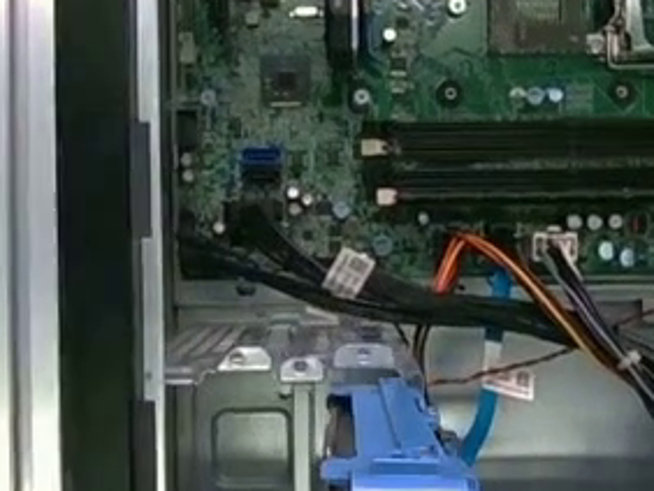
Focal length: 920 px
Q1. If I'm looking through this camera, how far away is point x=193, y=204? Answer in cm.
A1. About 40.0 centimetres from the camera.

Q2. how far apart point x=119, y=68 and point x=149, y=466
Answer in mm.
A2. My estimate is 109 millimetres.

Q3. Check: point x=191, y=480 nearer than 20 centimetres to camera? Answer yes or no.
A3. no

